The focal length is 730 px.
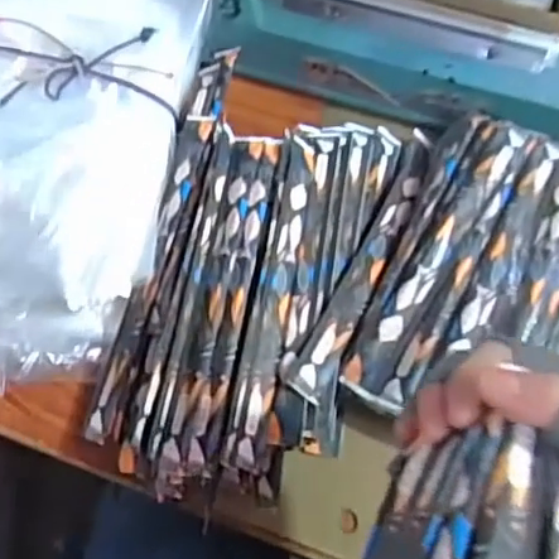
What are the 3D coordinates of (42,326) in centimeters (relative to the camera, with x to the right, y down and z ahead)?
(-16.4, 3.2, 49.9)

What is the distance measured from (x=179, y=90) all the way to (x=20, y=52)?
0.394ft

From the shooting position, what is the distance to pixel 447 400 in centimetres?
31.9

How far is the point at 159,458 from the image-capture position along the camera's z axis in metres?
0.448

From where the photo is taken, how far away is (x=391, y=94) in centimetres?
57.6

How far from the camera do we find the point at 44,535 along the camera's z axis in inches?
32.92

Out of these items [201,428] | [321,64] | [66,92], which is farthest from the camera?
[321,64]

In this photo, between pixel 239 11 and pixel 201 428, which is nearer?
pixel 201 428

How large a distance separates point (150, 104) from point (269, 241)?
139 mm

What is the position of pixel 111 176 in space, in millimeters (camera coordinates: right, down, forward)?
(-119, -74, 507)

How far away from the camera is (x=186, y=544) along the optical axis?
0.532 m

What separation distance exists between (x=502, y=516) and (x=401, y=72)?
1.224ft

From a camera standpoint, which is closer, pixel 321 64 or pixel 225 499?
pixel 225 499

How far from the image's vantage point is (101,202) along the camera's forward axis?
1.639ft

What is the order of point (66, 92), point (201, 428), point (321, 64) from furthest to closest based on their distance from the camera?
point (321, 64) > point (66, 92) > point (201, 428)

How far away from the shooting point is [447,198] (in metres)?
0.531

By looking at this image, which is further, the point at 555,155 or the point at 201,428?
the point at 555,155

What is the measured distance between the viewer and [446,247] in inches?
20.27

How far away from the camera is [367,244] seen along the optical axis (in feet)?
1.741

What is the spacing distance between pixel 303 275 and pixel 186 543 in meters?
0.208

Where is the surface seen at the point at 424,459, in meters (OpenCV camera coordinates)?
(0.061, 0.075, 0.321)

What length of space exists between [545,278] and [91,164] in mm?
322

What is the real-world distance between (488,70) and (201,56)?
8.84 inches
